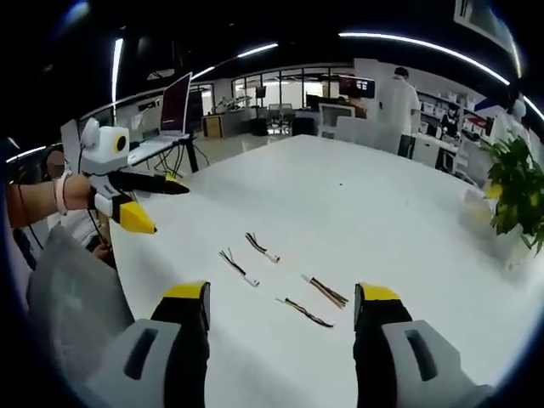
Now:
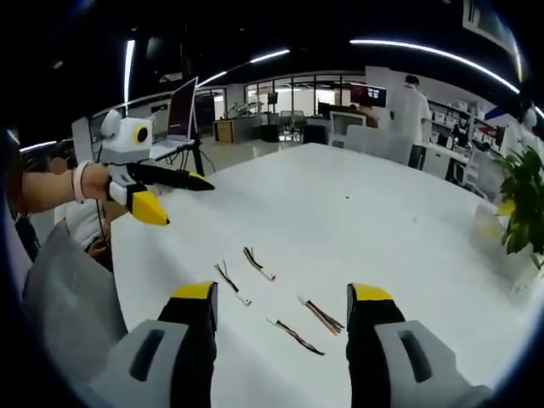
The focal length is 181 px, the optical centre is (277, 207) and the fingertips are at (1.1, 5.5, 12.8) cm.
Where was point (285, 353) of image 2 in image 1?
[294, 329]
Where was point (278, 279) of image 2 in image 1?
[282, 260]
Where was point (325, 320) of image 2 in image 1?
[330, 295]
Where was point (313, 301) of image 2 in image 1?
[317, 278]
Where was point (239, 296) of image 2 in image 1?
[246, 278]
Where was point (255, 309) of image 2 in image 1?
[263, 289]
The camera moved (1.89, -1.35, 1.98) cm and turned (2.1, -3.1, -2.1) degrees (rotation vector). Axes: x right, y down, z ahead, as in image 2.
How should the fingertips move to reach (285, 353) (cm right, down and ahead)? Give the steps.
Match in image 1: (294, 329)
Lens distortion: too large to triangulate
Depth ≈ 16.9 cm
Right of the camera ≈ 0.9 cm
Down from the camera ≈ 18.0 cm
Offset = (right, down, depth) - fingertips = (0.9, 18.0, 16.9) - (1.1, 5.5, 12.8) = (-0.2, 12.5, 4.1) cm
Is that point where the fingertips would close? no
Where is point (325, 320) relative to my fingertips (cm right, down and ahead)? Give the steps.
Match in image 1: (330, 295)
Lens distortion: too large to triangulate
Depth ≈ 20.7 cm
Right of the camera ≈ 6.5 cm
Down from the camera ≈ 15.4 cm
Offset = (right, down, depth) - fingertips = (6.5, 15.4, 20.7) - (1.1, 5.5, 12.8) = (5.4, 9.9, 7.9) cm
Is that point where the fingertips would close? no
